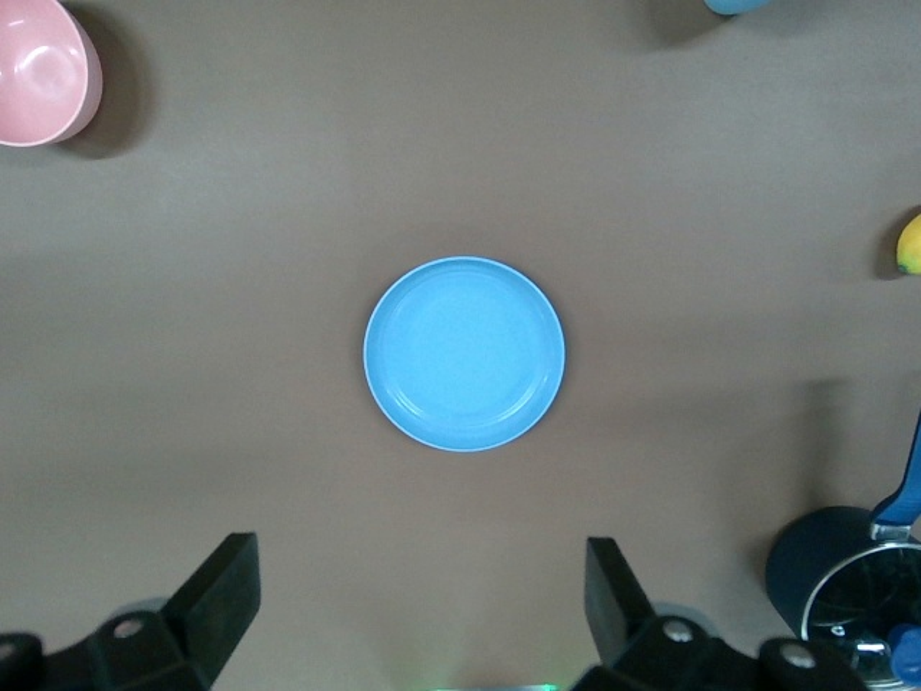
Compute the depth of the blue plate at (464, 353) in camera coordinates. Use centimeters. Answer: Approx. 56.9 cm.
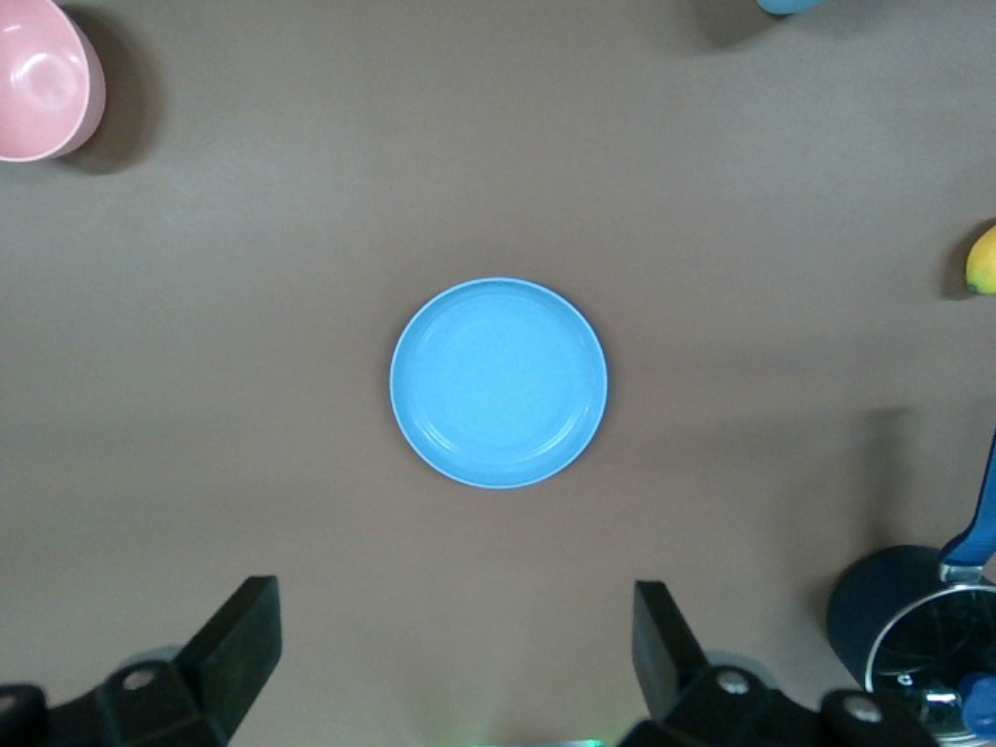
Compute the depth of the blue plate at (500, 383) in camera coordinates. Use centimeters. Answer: Approx. 56.9 cm.
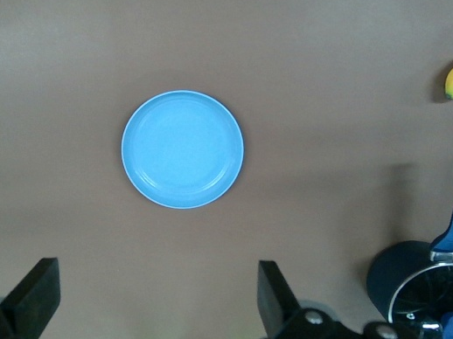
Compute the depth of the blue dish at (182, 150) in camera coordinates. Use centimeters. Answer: Approx. 57.0 cm.
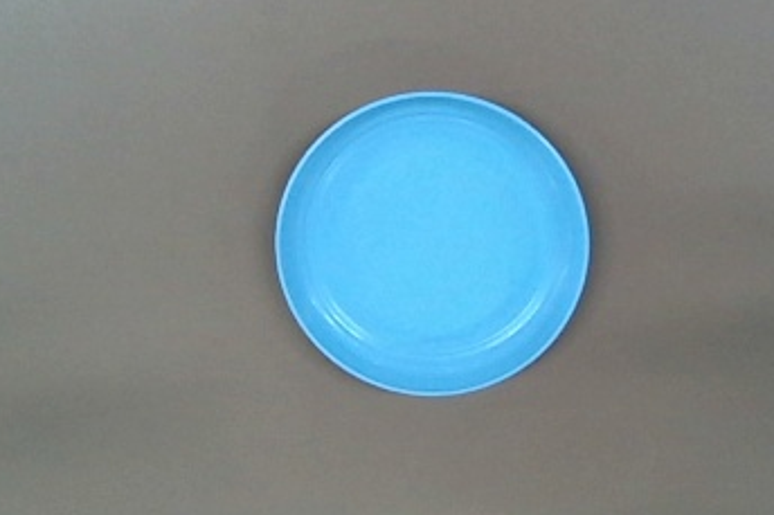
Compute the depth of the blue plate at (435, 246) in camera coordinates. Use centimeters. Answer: Approx. 57.1 cm.
